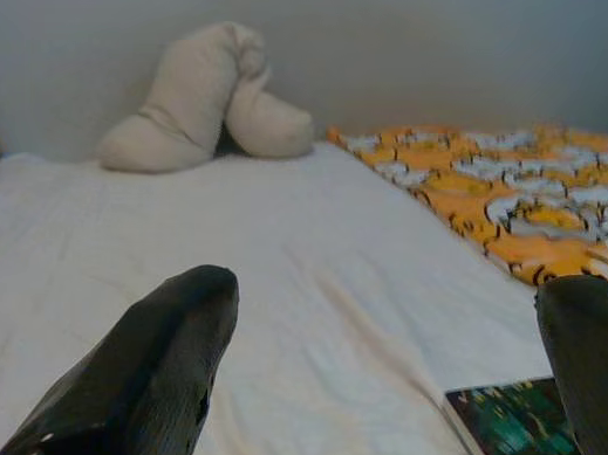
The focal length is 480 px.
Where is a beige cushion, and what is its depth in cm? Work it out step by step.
Pixel: (198, 100)
Edges: (192, 32), (207, 160)
Size in pixels = √((207 - 192)² + (160 - 32)²) = 129 px
Real size ≈ 26.9 cm
Depth = focal length × real size / size in pixels = 480 × 26.9 / 129 = 100.1 cm
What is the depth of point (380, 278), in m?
0.58
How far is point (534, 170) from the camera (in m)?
1.00
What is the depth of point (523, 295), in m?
0.55
